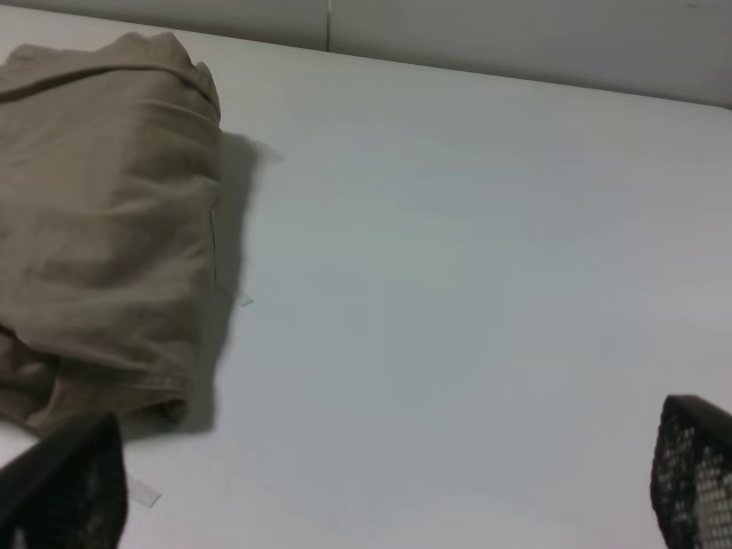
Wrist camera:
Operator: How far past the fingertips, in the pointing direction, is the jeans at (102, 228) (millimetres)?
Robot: 267 millimetres
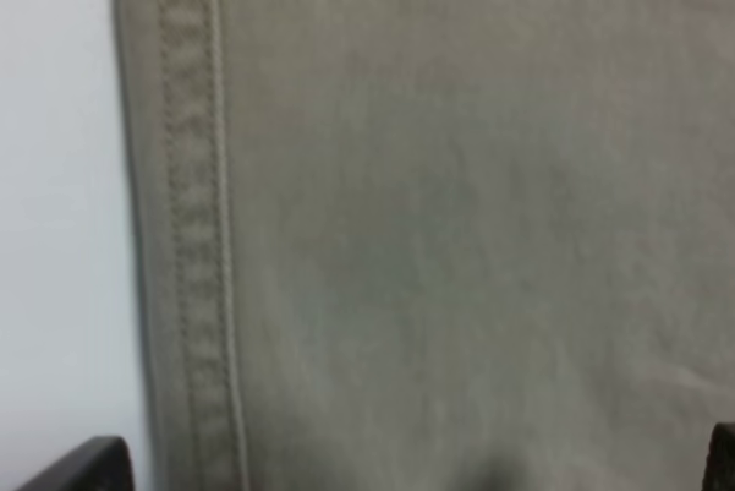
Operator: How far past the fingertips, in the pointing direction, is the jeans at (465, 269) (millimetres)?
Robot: 37 millimetres
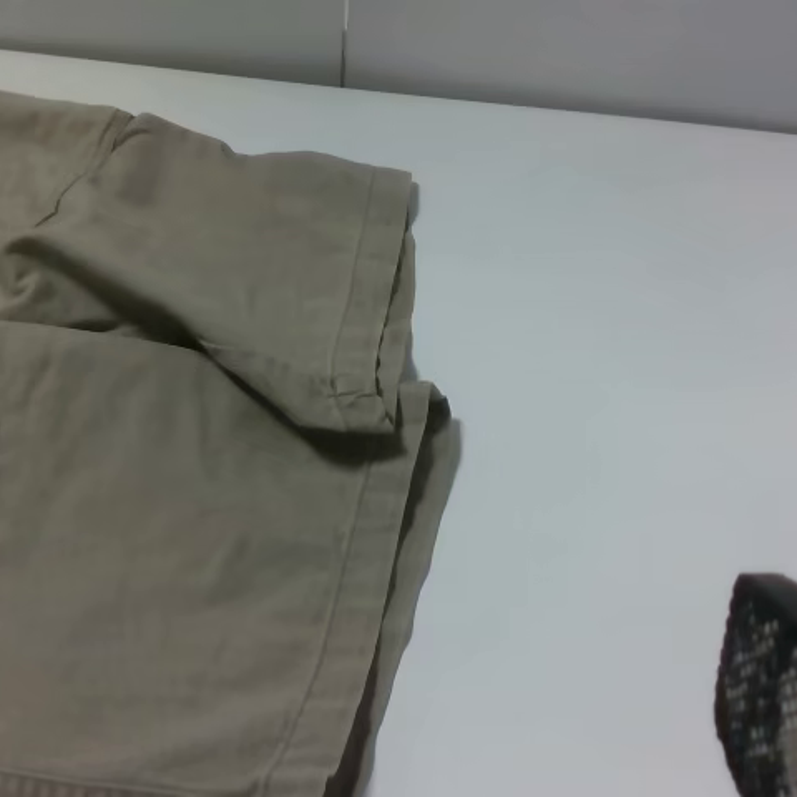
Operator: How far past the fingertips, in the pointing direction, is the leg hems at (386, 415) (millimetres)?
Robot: 302 millimetres
